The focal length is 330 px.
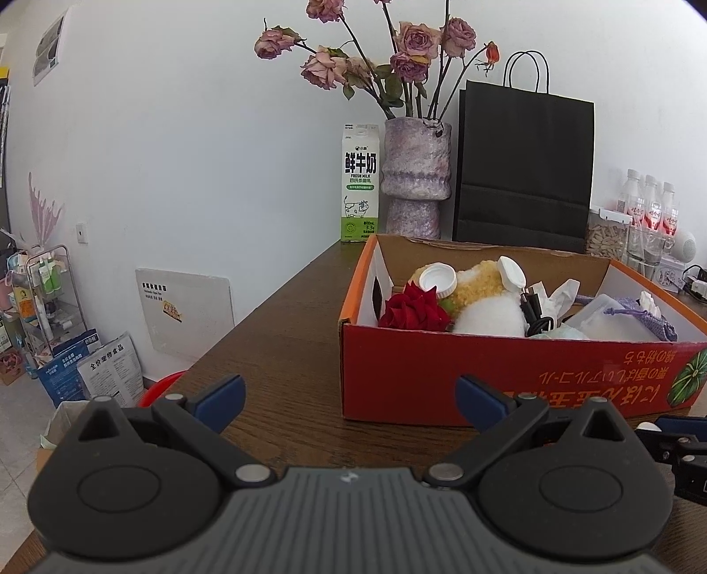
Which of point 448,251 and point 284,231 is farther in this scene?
point 284,231

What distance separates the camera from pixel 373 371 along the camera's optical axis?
179 millimetres

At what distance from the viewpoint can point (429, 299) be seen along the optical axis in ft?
0.788

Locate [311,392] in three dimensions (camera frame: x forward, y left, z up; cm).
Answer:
(22.9, 2.8, -7.0)

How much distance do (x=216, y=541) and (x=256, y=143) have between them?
814 mm

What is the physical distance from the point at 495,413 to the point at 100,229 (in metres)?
1.358

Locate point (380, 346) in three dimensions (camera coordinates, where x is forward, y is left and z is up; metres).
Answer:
(0.172, -0.016, -0.027)

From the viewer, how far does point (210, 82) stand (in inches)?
26.45

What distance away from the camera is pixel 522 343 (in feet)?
0.518

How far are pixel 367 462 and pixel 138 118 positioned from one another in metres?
1.098

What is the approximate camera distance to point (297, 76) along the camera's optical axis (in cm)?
62.6

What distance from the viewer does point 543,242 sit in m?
0.526

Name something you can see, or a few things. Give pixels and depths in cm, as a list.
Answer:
- black paper bag (524,164): 49.4 cm
- milk carton (360,183): 59.8 cm
- red cardboard box (442,367): 17.1 cm

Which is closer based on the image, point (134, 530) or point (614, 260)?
point (134, 530)

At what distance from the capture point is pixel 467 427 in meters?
0.191

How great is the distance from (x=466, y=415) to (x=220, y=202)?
83.3 centimetres

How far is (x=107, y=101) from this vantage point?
76.0 cm

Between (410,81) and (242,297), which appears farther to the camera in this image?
(242,297)
